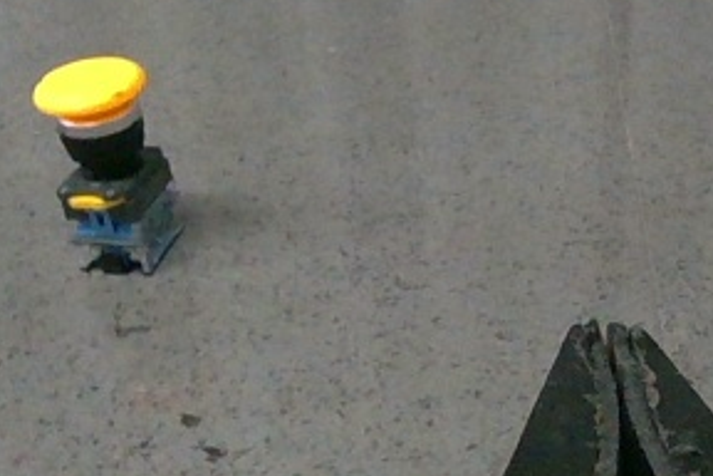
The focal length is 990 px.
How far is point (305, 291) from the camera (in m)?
0.365
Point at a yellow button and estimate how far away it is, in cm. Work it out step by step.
Pixel: (97, 90)
Edge pixels: (33, 91), (139, 91)
Size in pixels = 139 - 33 = 106 px
Actual size ≈ 3.6 cm
Distance = focal length × actual size / size in pixels = 990 × 3.6 / 106 = 33.6 cm
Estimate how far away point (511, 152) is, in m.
0.450
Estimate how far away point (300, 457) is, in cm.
29.7
